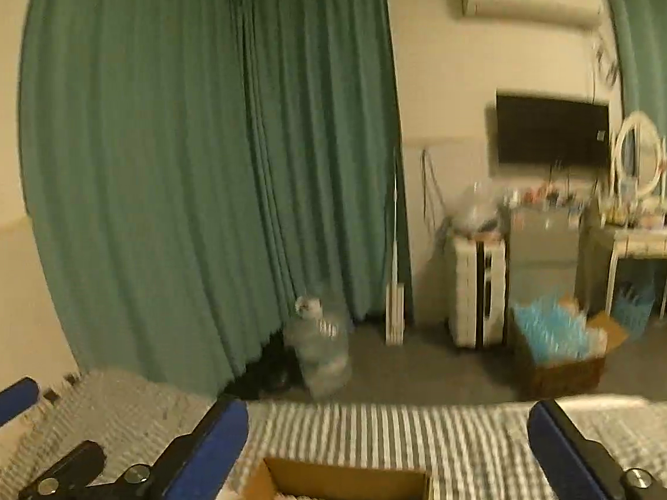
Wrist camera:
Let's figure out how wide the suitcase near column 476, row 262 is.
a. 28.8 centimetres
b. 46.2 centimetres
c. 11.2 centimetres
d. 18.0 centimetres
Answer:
a
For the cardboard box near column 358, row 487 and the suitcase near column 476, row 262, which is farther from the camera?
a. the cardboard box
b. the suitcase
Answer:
b
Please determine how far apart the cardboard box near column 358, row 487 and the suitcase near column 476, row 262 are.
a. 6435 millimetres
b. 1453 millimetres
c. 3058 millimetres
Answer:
b
